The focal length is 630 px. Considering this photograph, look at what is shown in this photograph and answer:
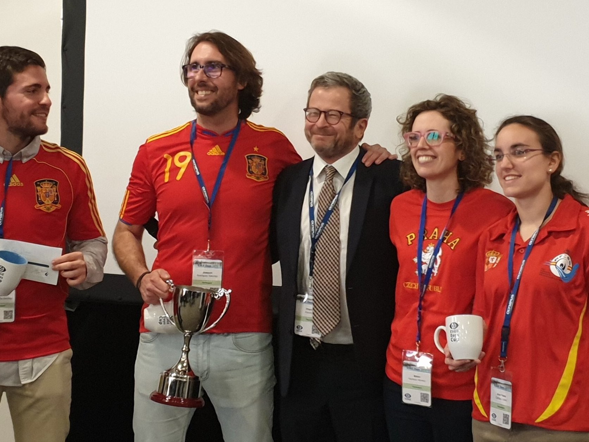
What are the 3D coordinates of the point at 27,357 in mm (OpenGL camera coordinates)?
(-968, -492, -2249)

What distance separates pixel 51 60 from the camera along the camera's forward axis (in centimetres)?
344

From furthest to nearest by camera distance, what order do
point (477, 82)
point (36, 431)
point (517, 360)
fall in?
1. point (477, 82)
2. point (36, 431)
3. point (517, 360)

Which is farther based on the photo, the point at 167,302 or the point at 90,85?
the point at 90,85

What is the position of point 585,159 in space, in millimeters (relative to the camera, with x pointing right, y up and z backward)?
(1174, 247, -2537)

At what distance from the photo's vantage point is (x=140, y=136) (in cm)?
326

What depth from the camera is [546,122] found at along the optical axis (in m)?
2.30

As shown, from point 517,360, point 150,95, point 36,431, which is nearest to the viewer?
point 517,360

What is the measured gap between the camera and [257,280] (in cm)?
242

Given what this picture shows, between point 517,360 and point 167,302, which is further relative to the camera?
point 167,302

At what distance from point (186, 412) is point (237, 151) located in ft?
3.43

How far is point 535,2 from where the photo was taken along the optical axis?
2.61 metres

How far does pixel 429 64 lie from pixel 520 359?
55.6 inches

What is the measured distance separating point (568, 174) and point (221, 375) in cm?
160

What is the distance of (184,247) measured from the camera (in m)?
2.42

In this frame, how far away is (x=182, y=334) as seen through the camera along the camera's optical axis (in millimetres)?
2388

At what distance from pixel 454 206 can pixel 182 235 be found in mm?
1028

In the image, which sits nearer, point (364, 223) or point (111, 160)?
point (364, 223)

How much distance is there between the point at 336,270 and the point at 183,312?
1.85 ft

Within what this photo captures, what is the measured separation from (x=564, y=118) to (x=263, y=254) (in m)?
1.35

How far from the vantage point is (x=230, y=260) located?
239 cm

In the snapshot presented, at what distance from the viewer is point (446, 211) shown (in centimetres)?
220

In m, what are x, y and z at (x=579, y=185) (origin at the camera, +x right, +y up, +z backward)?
(1.15, 0.14, -2.54)
